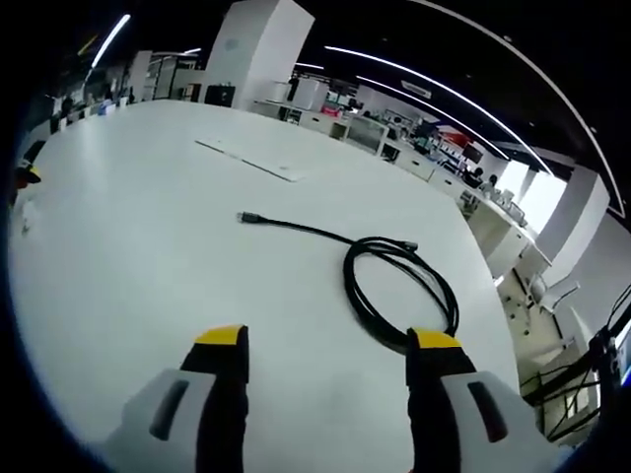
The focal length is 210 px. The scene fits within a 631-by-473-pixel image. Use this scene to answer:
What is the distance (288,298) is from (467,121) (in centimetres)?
710.8

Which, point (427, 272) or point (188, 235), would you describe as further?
point (427, 272)

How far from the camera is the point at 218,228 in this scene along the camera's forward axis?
20.6 centimetres

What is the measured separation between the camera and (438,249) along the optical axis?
0.340 metres

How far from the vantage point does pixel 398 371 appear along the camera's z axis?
0.139m

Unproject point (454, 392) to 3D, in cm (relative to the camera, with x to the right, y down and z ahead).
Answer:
(4.5, 5.4, 4.8)

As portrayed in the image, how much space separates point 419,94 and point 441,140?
158.0cm

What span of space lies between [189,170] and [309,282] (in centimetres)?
27.9

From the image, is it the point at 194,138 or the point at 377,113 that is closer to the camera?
the point at 194,138

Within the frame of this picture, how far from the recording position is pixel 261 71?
2.129 m

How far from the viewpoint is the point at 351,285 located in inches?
7.65

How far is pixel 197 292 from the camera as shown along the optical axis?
140 millimetres

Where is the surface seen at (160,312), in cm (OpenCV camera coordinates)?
(-12.4, 5.5, 11.1)

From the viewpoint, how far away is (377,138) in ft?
6.170

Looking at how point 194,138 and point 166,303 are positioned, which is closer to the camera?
point 166,303

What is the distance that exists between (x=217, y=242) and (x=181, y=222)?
56 mm

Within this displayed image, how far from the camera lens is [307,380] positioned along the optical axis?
118 millimetres
